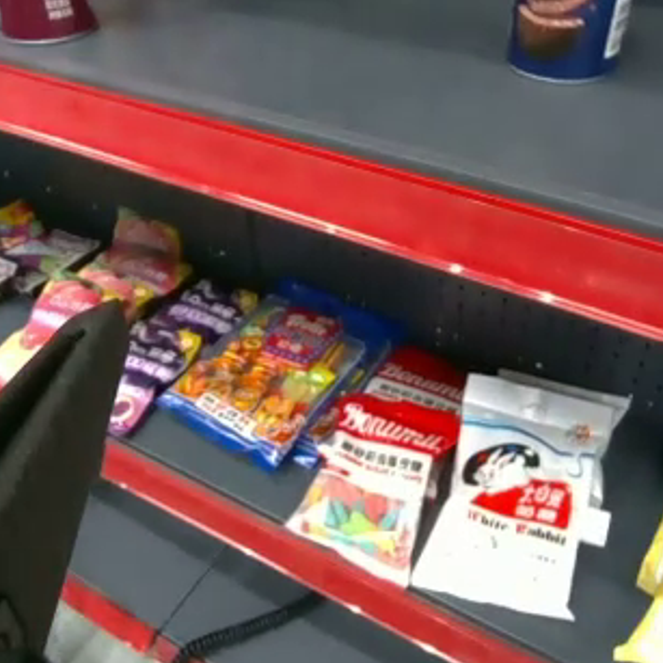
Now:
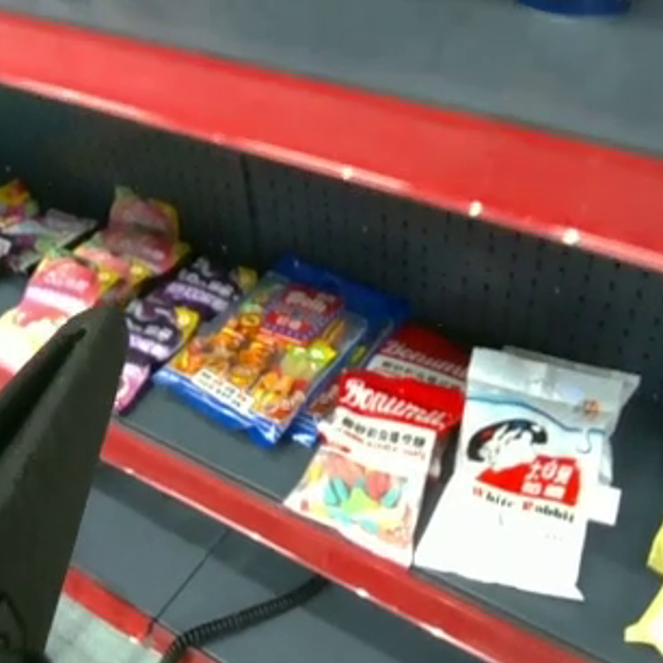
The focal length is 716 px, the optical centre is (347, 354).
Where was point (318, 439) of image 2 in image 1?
[319, 462]
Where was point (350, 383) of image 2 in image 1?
[349, 407]
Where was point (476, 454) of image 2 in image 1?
[471, 478]
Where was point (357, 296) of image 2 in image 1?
[355, 320]
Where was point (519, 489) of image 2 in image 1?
[512, 512]
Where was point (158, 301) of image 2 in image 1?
[162, 323]
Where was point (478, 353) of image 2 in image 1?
[473, 378]
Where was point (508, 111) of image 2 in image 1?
[498, 181]
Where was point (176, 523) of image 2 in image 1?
[178, 536]
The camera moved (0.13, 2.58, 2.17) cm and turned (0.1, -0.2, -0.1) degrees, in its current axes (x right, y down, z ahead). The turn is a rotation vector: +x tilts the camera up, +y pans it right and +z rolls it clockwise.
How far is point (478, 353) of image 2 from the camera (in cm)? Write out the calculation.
Match in image 1: (473, 378)
Lens distortion: small
Without the rotation = (473, 378) rotated by (-0.1, 0.2, 0.1) degrees = (476, 379)
Parallax in y = 379 - 353 = 26 px
Pixels from centre = 379 - 354 = 25 px
Depth = (focal length · move down - pixels from centre · move ahead) / parallax = (716 · 2.58 - 25 · 2.17) / 26 = (1847.28 - 54.25) / 26 = 1793.03 / 26 = 69.0 cm
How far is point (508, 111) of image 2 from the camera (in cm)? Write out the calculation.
Match in image 1: (498, 181)
Lens distortion: small
Without the rotation = (498, 181) rotated by (-0.1, 0.2, 0.1) degrees = (501, 182)
Parallax in y = 182 - 111 = 71 px
Pixels from centre = 182 - 354 = -172 px
Depth = (focal length · move down - pixels from centre · move ahead) / parallax = (716 · 2.58 - (-172) · 2.17) / 71 = (1847.28 - (-373.24)) / 71 = 2220.52 / 71 = 31.3 cm
